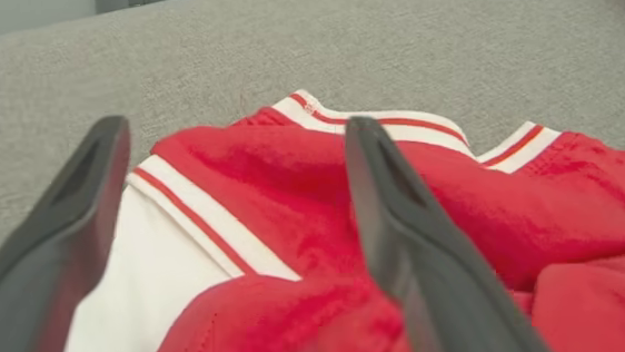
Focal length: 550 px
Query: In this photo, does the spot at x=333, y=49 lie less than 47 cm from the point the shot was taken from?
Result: yes
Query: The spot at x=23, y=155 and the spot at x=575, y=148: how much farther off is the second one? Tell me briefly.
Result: Something like 5.6 cm.
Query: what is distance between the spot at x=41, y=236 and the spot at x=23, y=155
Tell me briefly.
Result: Somewhere around 17.1 cm.
